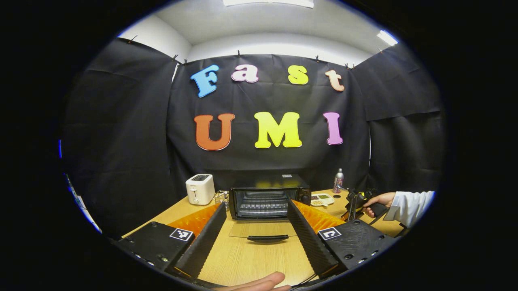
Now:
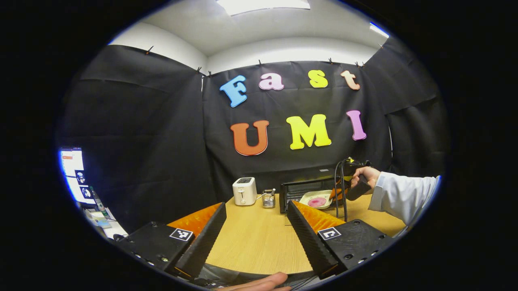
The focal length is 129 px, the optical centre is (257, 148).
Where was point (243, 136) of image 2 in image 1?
[206, 128]
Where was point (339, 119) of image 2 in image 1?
[314, 119]
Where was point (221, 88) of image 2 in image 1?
[193, 77]
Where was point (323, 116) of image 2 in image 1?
[297, 115]
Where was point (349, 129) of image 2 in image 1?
[324, 132]
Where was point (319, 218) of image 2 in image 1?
on the gripper
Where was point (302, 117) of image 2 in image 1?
[272, 114]
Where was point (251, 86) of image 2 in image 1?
[223, 76]
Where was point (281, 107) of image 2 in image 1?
[251, 101]
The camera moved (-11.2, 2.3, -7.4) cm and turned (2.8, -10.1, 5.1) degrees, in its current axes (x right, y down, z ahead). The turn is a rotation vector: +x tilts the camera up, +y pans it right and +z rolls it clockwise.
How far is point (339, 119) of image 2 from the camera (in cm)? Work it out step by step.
In image 1: (314, 119)
Lens distortion: too large to triangulate
Estimated depth ~ 86.3 cm
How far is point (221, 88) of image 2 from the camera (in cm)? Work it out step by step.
In image 1: (193, 77)
Lens distortion: too large to triangulate
Estimated depth ~ 103.3 cm
